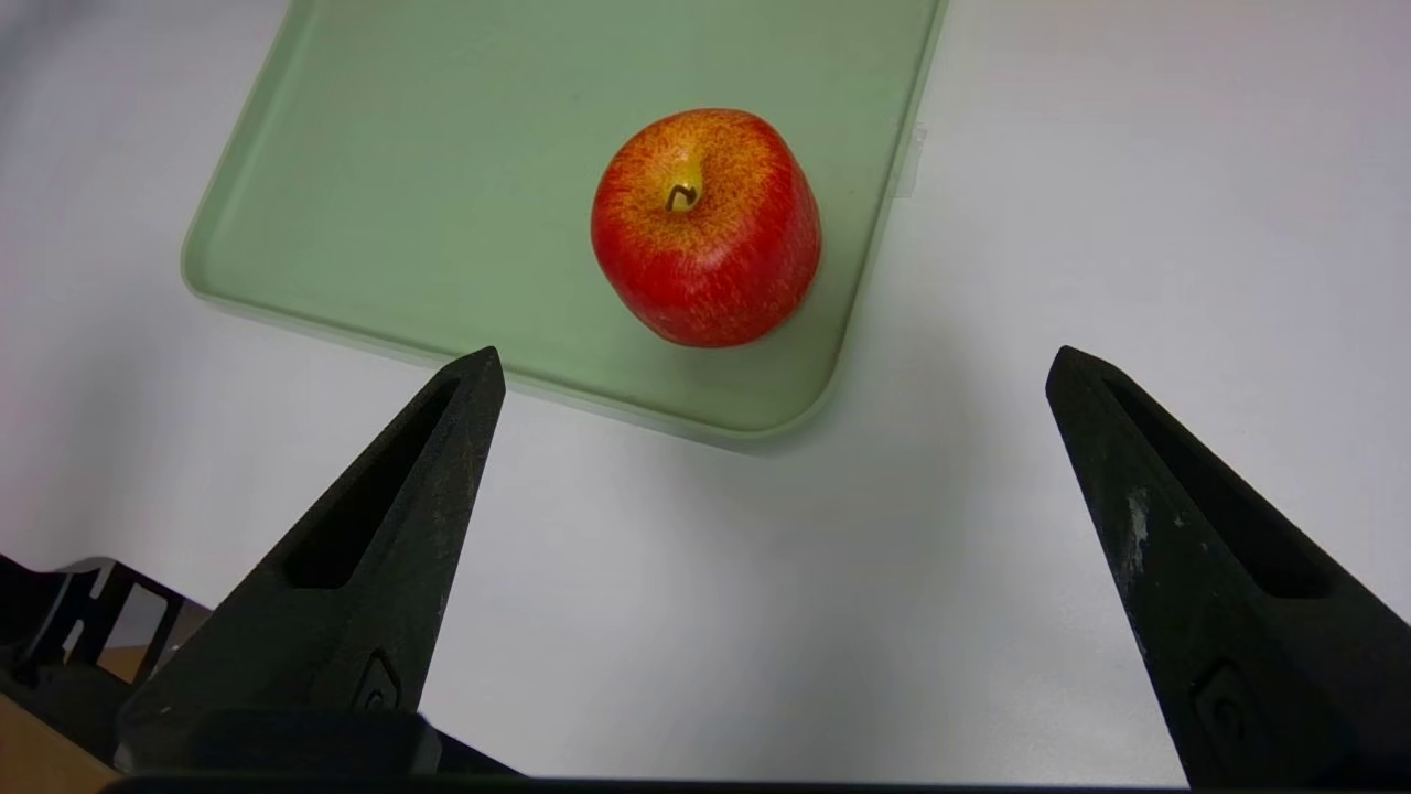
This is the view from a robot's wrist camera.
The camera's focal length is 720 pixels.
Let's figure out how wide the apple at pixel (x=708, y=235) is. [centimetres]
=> ~7.1cm
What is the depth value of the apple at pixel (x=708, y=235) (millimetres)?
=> ~218mm
